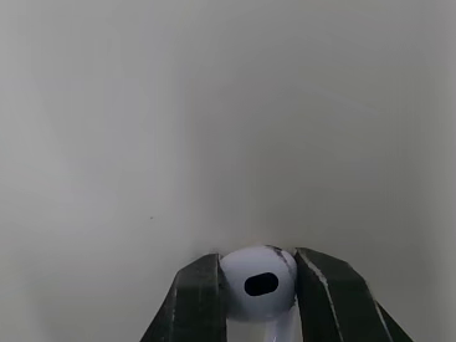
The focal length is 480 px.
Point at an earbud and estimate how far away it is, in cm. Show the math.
Position in the image: (259, 272)
Opposite edges: (233, 319), (293, 307)
Apparent size = √((293 - 233)² + (319 - 307)²) = 61 px
Real size ≈ 1.2 cm
Depth = focal length × real size / apparent size = 480 × 1.2 / 61 = 9.4 cm
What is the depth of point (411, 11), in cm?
8.5
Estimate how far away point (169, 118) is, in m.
0.090
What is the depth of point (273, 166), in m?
0.094
